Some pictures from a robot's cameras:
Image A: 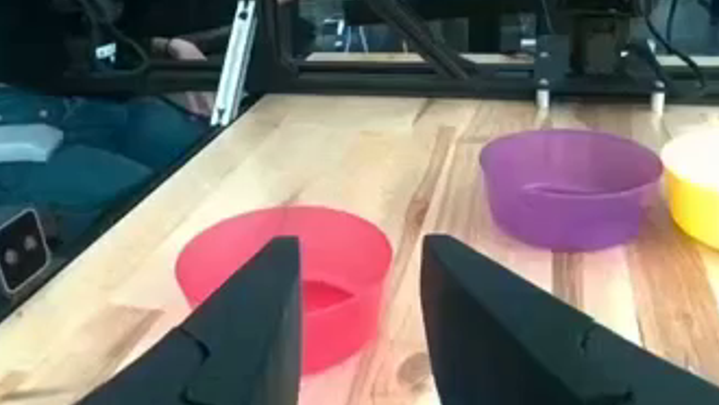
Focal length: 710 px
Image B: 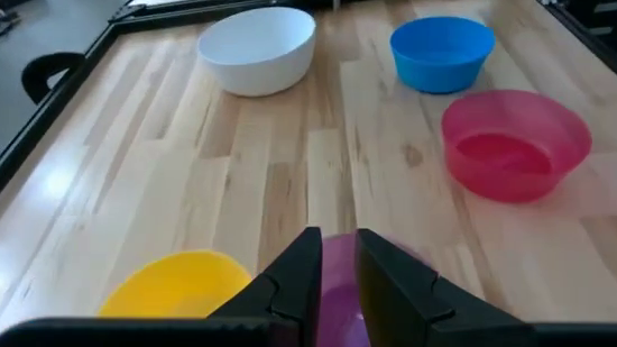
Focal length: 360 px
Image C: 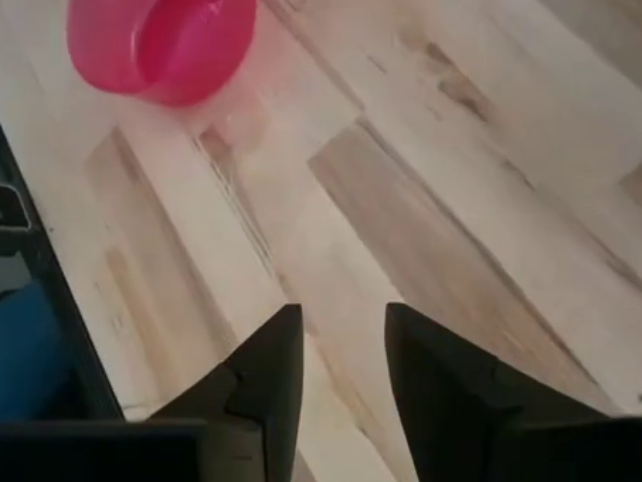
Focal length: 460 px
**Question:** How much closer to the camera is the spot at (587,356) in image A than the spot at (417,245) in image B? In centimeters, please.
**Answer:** 22.9 centimetres

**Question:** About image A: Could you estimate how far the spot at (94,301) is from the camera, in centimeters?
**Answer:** 43.3 centimetres

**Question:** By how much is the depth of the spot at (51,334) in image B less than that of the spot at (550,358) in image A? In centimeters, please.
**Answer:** 3.6 centimetres

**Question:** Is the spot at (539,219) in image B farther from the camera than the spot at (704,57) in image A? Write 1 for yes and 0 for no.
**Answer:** 0

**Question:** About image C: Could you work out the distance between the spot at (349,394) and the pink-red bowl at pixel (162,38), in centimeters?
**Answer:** 25.0 centimetres

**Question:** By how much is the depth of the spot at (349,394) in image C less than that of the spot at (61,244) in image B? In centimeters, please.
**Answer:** 12.9 centimetres

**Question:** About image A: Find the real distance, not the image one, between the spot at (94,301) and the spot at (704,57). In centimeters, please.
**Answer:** 70.7 centimetres

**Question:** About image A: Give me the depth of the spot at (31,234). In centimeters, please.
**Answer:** 44.0 centimetres

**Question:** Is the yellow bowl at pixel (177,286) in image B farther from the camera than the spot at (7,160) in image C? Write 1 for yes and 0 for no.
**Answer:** 0

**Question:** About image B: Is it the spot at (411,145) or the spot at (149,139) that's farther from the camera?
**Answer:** the spot at (149,139)

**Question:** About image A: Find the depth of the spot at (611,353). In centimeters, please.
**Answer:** 7.1 centimetres

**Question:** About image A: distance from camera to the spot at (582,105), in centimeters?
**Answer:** 71.9 centimetres

